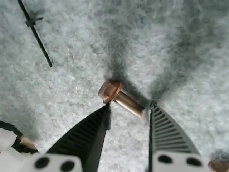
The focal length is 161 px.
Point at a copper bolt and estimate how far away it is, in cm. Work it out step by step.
Pixel: (119, 98)
Endpoints: (100, 87), (138, 103)
Size in the image = √((138 − 100)² + (103 − 87)²) = 41 px
Actual size ≈ 3.2 cm
Depth = focal length × actual size / size in the image = 161 × 3.2 / 41 = 12.6 cm
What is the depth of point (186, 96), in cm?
11.2
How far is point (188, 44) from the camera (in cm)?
9.3
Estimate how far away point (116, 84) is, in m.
0.116
